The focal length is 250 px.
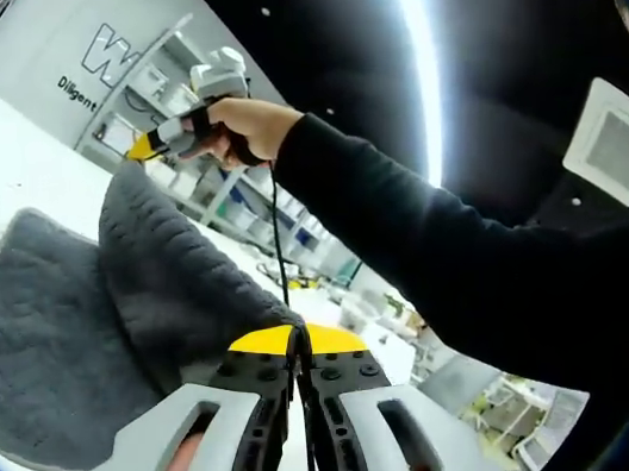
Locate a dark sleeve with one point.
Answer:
(446,263)

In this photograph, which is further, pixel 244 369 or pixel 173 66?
pixel 173 66

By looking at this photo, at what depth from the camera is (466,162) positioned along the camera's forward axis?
2.679 m

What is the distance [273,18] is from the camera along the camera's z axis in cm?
188.4

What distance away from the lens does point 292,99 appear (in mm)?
3147

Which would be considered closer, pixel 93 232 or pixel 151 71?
pixel 93 232

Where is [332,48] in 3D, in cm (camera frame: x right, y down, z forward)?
(23.2, -192.5, 208.6)

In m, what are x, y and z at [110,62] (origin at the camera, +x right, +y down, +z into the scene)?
(-1.843, -1.548, 1.299)

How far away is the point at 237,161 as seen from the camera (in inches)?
12.94

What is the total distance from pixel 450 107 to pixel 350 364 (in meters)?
2.761

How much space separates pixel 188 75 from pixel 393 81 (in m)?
2.128

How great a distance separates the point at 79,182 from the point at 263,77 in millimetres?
2957

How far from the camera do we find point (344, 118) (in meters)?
3.163

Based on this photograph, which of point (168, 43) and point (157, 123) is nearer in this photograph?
point (168, 43)

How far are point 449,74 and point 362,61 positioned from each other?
2.996ft

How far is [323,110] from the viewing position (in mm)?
3168

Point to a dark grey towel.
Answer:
(78,334)

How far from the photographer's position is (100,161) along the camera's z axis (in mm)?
1605

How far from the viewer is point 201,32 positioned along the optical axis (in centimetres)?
181.6
